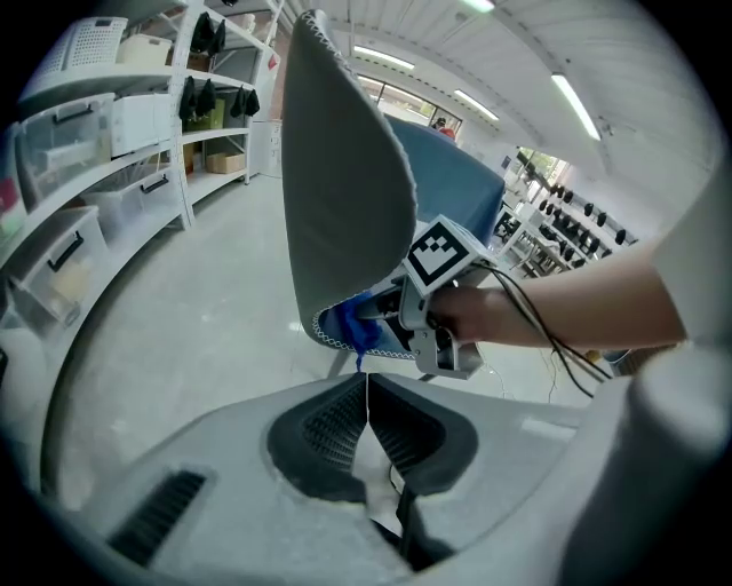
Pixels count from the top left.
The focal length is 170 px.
What's the depth of the surface at x=431, y=310 in this frame?
Answer: 17.2 centimeters
Estimate the distance from the camera to the cloth located at x=357, y=322.
Answer: 26.8 centimeters
Checking: how far is the surface at x=389, y=145 from the cloth located at x=357, y=322?
Answer: 23.1 centimeters
Can you tell me which is farther away, the surface at x=255, y=174 or the surface at x=389, y=145?
Answer: the surface at x=255, y=174
